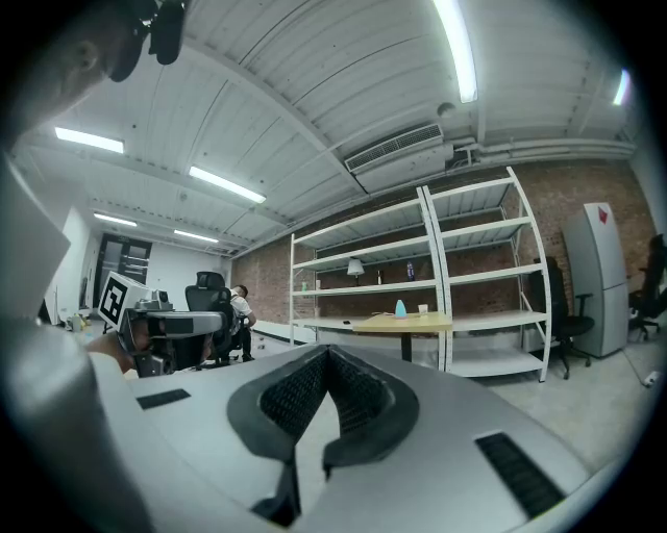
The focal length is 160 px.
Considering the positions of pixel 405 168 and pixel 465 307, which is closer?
pixel 465 307

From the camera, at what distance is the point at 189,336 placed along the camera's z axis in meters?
0.146

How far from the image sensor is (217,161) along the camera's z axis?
177.8 centimetres

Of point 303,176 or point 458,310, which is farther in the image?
point 303,176

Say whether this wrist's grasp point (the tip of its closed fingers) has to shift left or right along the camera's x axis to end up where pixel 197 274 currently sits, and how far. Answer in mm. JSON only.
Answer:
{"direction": "left", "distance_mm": 1309}

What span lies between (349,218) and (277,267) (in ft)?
6.889

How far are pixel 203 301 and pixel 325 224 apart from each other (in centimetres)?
245.3

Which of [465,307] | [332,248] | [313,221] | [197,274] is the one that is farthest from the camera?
[313,221]

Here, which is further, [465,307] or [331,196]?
[331,196]

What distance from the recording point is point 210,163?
69.88 inches

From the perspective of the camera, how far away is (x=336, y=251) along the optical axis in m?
2.777

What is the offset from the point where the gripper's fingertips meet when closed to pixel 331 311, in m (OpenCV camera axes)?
(0.036, 0.695, 2.531)

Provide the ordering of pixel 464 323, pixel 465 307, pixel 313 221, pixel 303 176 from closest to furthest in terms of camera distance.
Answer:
pixel 464 323 → pixel 465 307 → pixel 303 176 → pixel 313 221

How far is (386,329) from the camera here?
2.865ft

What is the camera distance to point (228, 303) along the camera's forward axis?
1.352 meters

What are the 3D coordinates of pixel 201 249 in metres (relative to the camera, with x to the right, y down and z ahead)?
(-4.422, -0.651, 4.524)

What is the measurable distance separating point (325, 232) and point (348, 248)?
1.982 ft

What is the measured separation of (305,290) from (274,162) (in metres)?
1.967

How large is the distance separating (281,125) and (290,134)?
166 millimetres

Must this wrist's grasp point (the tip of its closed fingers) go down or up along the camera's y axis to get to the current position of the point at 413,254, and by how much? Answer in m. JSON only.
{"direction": "up", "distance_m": 0.233}

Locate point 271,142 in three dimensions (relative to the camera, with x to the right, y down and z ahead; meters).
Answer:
(-0.759, -1.635, 1.648)

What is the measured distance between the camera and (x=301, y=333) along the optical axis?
2.916 metres

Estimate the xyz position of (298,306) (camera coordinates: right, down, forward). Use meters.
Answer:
(-0.635, 0.773, 3.076)

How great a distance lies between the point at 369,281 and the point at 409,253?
71.9cm

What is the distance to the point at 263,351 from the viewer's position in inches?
95.11

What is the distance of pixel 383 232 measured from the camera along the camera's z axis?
2.246m

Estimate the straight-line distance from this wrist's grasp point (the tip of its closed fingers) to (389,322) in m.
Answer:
1.056
